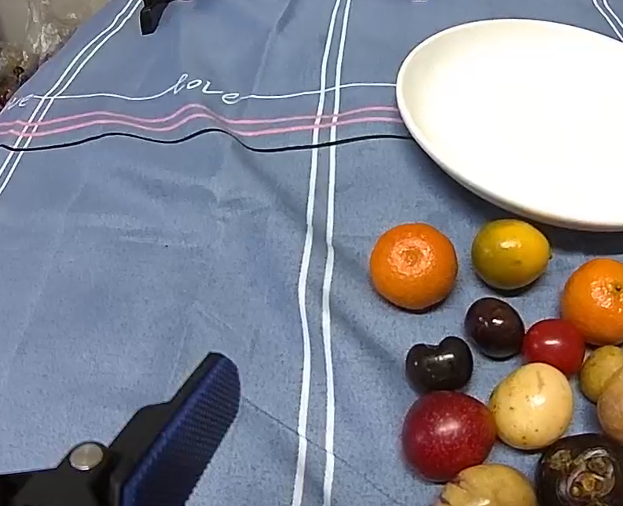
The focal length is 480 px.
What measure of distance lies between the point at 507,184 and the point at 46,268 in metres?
0.322

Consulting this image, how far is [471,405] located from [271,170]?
0.217 metres

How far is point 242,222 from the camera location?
0.298 m

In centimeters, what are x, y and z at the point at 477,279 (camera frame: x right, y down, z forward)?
(9.1, 1.5, 25.6)

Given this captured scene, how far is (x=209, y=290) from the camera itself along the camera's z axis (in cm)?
27.8

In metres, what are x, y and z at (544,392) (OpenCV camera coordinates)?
(0.093, 0.060, 0.177)

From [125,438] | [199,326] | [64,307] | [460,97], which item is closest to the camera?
[125,438]

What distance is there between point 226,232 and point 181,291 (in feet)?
0.154

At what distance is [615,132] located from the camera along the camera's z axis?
12.16 inches

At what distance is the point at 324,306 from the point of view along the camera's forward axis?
0.251 meters

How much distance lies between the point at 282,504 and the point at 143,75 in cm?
41.2

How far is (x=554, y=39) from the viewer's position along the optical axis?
1.207 ft

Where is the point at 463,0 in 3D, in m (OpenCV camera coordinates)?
(0.162, -0.291, 0.480)

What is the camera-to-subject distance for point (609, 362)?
18.9 centimetres

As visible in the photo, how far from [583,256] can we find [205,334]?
8.74 inches

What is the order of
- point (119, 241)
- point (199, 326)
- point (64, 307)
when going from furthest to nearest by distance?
point (119, 241) > point (64, 307) > point (199, 326)

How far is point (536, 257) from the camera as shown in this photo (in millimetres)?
229

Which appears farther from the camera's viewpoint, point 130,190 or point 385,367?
point 130,190

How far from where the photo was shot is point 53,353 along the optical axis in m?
0.263

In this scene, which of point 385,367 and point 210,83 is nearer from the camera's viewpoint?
point 385,367

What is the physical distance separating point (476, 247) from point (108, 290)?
0.224 m

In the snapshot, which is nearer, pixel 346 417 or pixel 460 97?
pixel 346 417

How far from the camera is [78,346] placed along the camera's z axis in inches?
10.40
